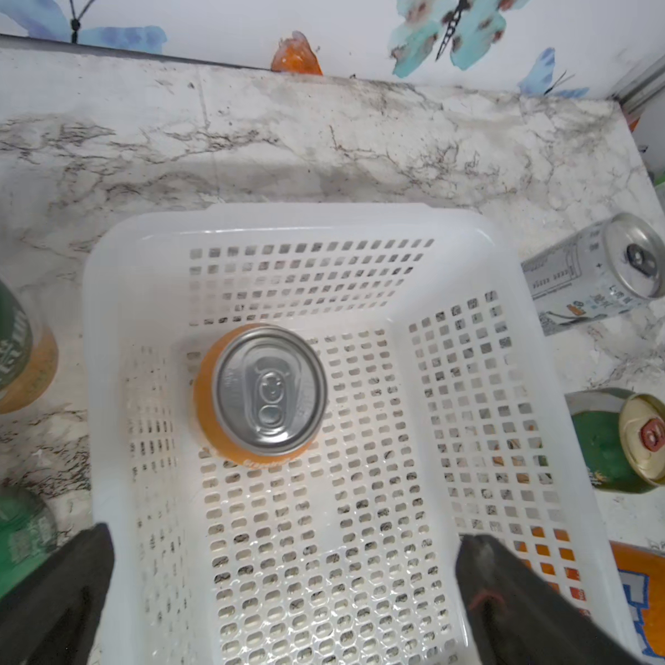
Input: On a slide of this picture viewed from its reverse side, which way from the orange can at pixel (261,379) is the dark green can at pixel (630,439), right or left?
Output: Left.
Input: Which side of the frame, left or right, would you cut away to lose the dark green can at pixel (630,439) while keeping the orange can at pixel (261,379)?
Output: Right.
